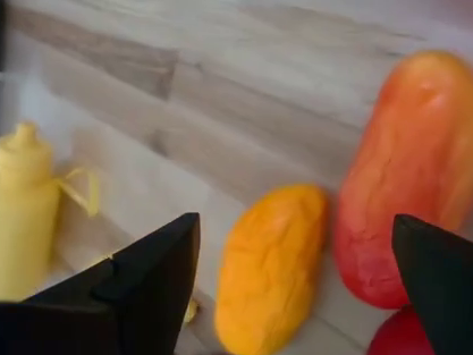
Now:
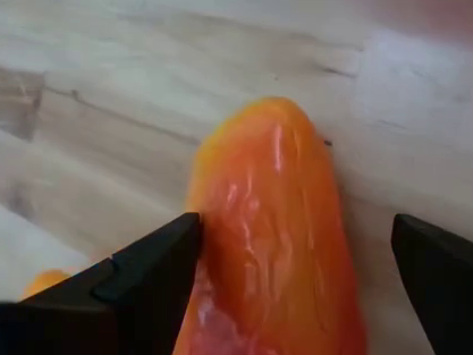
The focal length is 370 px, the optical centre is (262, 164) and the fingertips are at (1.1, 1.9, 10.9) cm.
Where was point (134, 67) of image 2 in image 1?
[245, 47]
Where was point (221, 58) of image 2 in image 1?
[311, 42]
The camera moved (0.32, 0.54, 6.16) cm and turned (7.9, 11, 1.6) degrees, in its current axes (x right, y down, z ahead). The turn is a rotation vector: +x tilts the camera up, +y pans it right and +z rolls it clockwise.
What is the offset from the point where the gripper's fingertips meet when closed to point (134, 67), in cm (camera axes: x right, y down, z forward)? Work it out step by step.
Match in image 1: (245, 47)
Lens distortion: small
Corrected for the turn = (245, 47) rotated by (-7.9, -11, -1.6) degrees = (171, 100)
Disparity in x = 171 - 134 = 37 px
Pixels from centre = 171 - 262 = -91 px
Depth = (focal length * move right - pixels from centre * move ahead) / disparity = (370 * 0.32 - (-91) * 6.16) / 37 = (118.4 - (-560.56)) / 37 = 678.96 / 37 = 18.4 cm
Right of the camera = (x - centre x) * depth / focal length = (134 - 262) * 18.4 / 370 = -6.4 cm
Down from the camera = (y - centre y) * depth / focal length = (67 - 164) * 18.4 / 370 = -4.8 cm
Offset = (right, down, depth) - fingertips = (-6.4, -4.8, 18.4) - (1.1, 1.9, 10.9) = (-7.5, -6.7, 7.5) cm
Between the fingers? no
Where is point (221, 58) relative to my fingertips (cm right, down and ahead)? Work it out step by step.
Match in image 1: (311, 42)
Lens distortion: small
Corrected for the turn = (311, 42) rotated by (-7.9, -11, -1.6) degrees = (237, 97)
Disparity in y = 97 - 58 = 39 px
Pixels from centre = 97 - 164 = -67 px
Depth = (focal length * move down - pixels from centre * move ahead) / disparity = (370 * 0.54 - (-67) * 6.16) / 39 = (199.8 - (-412.72)) / 39 = 612.52 / 39 = 15.7 cm
Right of the camera = (x - centre x) * depth / focal length = (221 - 262) * 15.7 / 370 = -1.7 cm
Down from the camera = (y - centre y) * depth / focal length = (58 - 164) * 15.7 / 370 = -4.5 cm
Offset = (right, down, depth) - fingertips = (-1.7, -4.5, 15.7) - (1.1, 1.9, 10.9) = (-2.8, -6.4, 4.8) cm
Between the fingers? no
